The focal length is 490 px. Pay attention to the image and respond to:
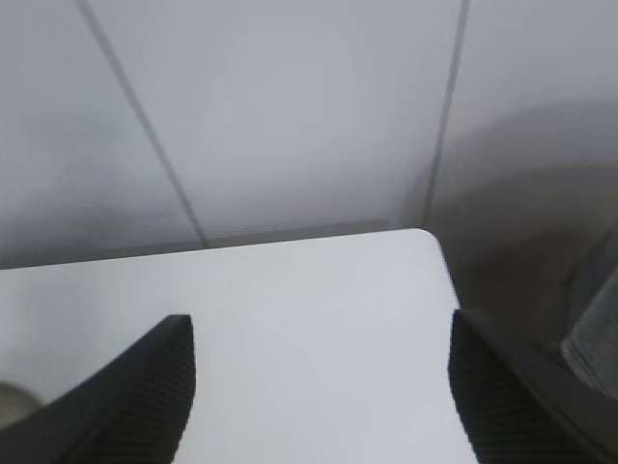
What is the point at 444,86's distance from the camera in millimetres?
535

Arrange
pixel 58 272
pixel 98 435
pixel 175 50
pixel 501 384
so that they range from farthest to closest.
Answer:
pixel 58 272 > pixel 175 50 > pixel 501 384 > pixel 98 435

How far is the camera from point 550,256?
2.776 feet

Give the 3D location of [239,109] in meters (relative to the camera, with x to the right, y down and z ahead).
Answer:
(-0.078, -0.121, 0.538)

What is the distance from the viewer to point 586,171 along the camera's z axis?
0.672 m

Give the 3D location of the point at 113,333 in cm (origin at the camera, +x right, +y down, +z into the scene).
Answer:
(-24.8, 13.9, 62.2)

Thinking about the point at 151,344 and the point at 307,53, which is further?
the point at 307,53

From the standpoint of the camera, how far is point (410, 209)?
717 mm

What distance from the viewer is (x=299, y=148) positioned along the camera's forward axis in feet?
1.954

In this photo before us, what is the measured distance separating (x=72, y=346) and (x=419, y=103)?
0.502 metres

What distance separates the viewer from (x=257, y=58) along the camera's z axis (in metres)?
0.484

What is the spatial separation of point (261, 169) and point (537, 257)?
1.692 ft

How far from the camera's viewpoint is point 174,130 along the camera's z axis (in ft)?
1.829

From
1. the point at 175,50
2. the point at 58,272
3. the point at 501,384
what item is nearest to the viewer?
the point at 501,384

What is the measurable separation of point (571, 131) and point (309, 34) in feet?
1.157

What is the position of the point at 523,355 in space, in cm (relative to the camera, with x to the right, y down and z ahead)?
(4.0, 2.5, 9.4)

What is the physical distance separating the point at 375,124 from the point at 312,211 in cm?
17.8

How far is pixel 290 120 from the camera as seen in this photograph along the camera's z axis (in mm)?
557

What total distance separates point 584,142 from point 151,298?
1.929 ft

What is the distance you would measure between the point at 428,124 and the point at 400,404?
32.6 centimetres

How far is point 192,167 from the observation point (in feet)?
2.002

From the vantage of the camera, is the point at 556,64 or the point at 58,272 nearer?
the point at 556,64

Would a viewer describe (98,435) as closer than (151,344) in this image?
Yes
